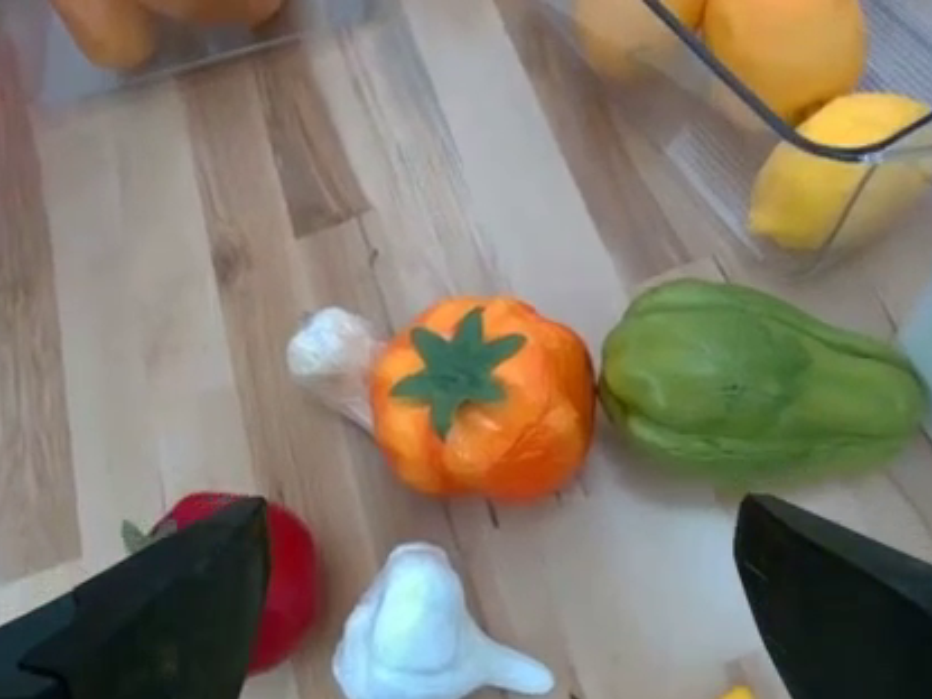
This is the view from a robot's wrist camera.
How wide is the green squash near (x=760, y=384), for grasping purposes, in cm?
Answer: About 6.2 cm
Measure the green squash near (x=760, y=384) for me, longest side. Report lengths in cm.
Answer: About 10.0 cm
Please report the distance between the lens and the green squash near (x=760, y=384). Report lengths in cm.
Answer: About 22.7 cm
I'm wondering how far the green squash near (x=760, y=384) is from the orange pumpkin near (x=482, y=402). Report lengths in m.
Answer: About 0.087 m
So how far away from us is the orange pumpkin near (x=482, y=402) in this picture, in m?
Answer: About 0.236 m
